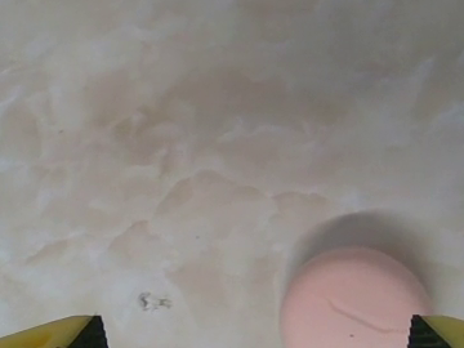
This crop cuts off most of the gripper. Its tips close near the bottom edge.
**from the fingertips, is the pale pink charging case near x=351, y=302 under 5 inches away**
yes

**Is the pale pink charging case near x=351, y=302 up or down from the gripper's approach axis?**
down

